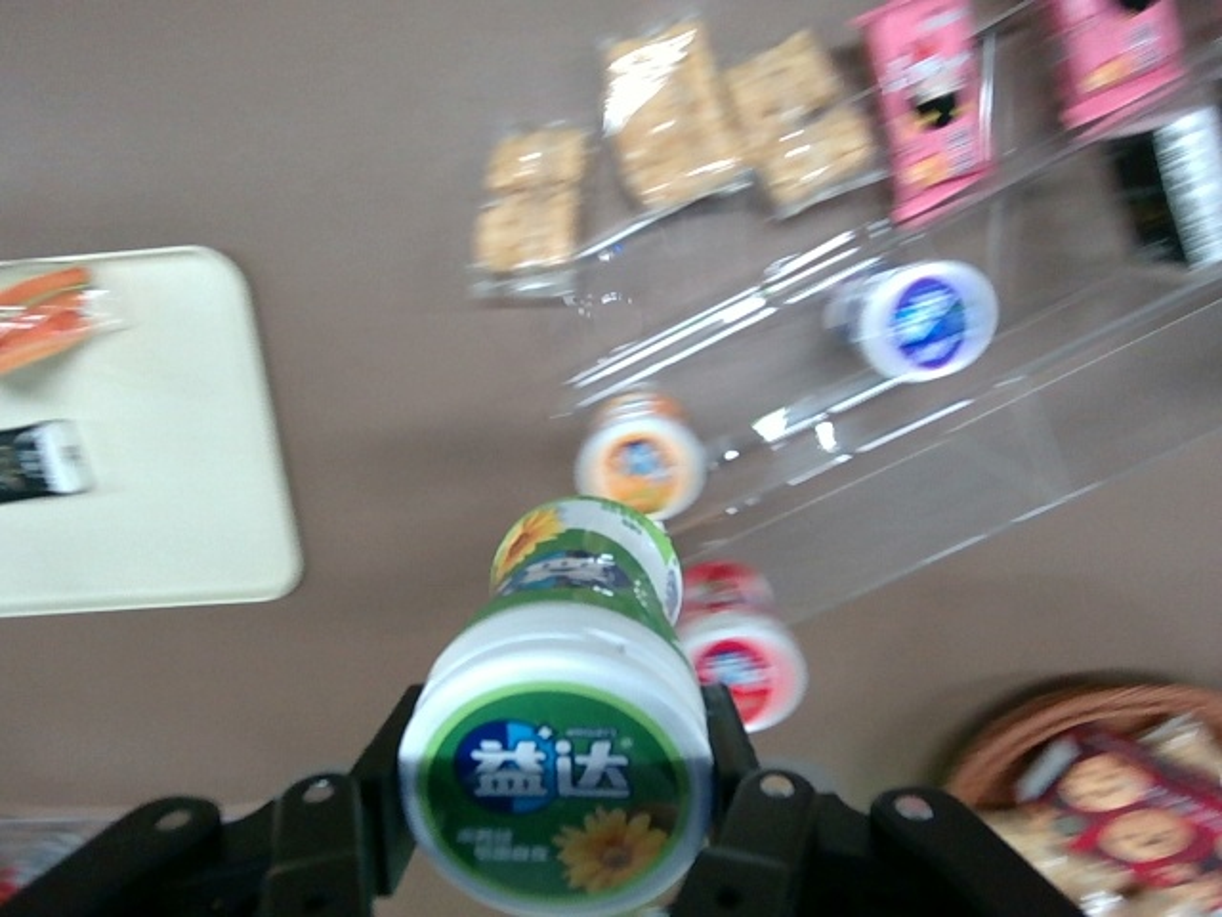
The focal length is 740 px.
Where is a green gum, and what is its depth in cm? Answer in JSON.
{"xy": [558, 757], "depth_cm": 11.9}
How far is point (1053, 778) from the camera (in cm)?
53.5
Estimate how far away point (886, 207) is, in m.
0.485
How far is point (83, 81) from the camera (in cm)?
48.6
